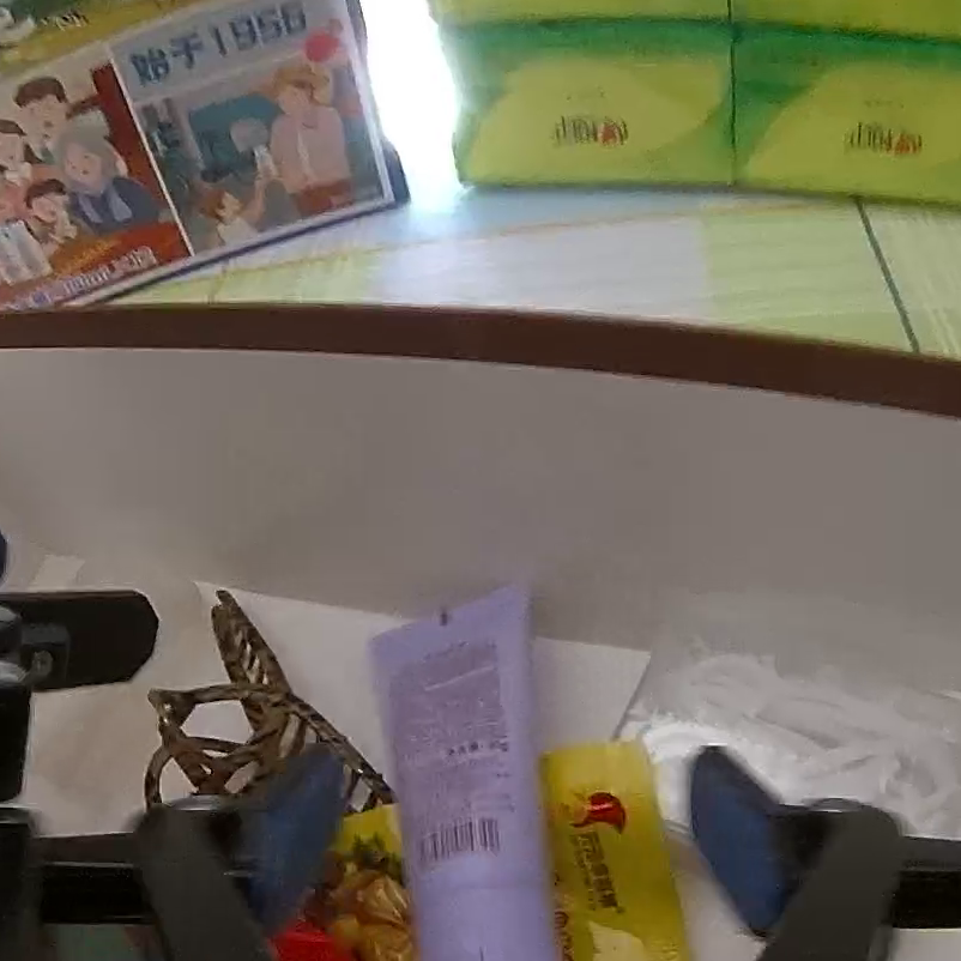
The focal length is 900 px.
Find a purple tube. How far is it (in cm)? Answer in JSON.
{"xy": [470, 799], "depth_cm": 19.3}
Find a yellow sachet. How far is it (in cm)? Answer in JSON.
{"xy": [614, 871], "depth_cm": 19.1}
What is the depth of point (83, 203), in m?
0.35
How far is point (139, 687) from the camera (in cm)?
26.2
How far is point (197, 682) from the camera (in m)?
0.26
